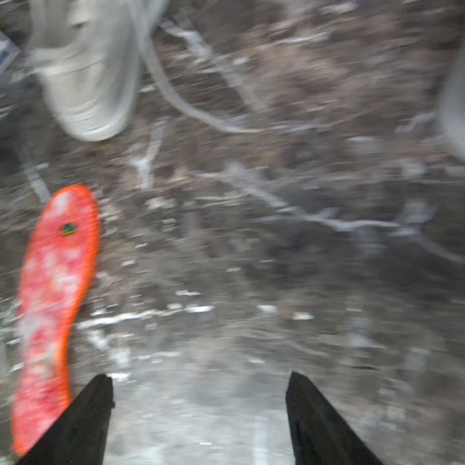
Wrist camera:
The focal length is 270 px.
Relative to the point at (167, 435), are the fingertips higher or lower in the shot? higher
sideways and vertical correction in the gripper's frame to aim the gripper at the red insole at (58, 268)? left 13.5 cm, down 5.8 cm
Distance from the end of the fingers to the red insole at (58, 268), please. roughly 21.2 cm
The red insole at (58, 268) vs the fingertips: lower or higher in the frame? higher
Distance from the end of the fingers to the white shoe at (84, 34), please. roughly 26.0 cm
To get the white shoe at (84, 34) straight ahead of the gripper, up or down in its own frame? up
